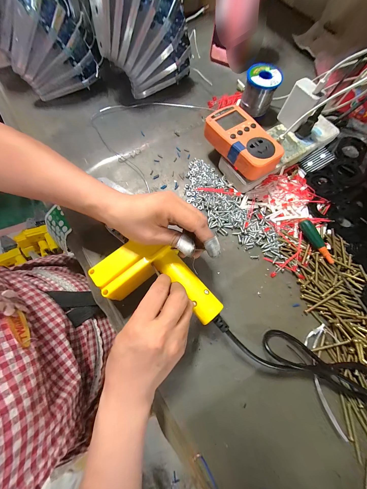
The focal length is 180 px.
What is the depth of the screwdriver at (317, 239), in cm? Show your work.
Edge pixels: (304, 220), (331, 264)
Real size parallel to the image plane ≈ 8.0 cm
Size in pixels = √((331 − 304)² + (264 − 220)²) = 52 px
Depth = focal length × real size ÷ size in pixels = 180 × 8.0 ÷ 52 = 27.7 cm
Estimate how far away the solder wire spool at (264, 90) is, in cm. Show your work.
Edge pixels: (274, 65), (249, 114)
Real size parallel to the image plane ≈ 11.0 cm
Size in pixels = √((274 − 249)² + (114 − 65)²) = 55 px
Depth = focal length × real size ÷ size in pixels = 180 × 11.0 ÷ 55 = 36.0 cm
